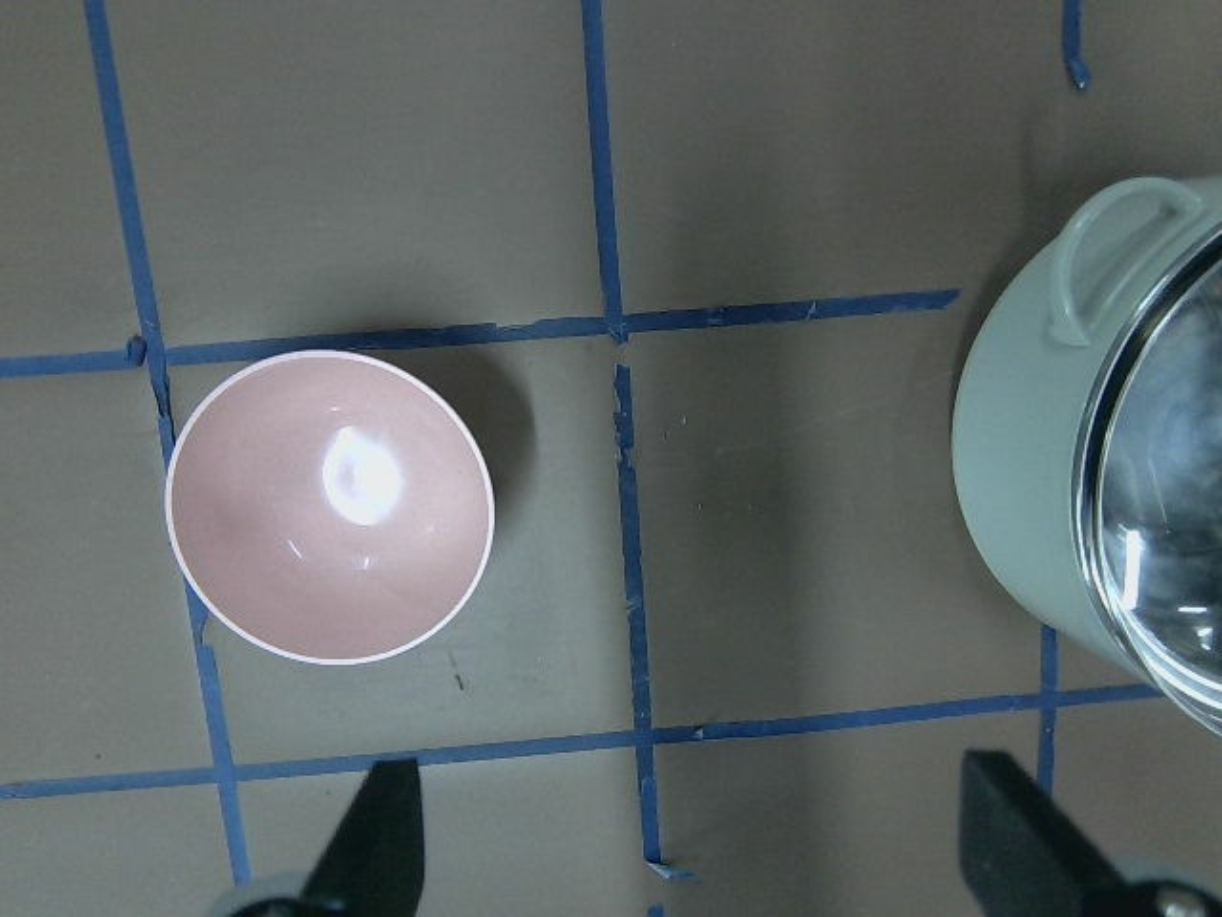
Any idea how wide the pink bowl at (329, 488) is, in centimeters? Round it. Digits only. 15
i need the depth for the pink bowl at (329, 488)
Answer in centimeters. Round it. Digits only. 46
